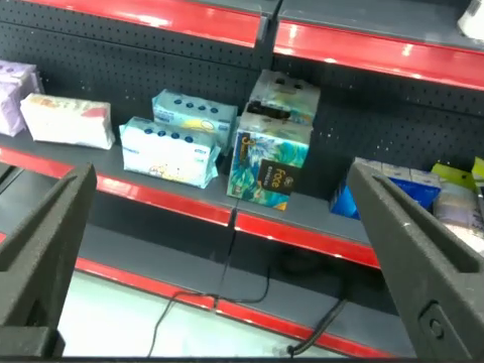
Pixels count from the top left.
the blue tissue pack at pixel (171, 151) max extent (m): 0.207
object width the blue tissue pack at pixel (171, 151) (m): 0.119
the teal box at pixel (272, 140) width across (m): 0.129
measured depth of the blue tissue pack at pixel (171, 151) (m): 0.699
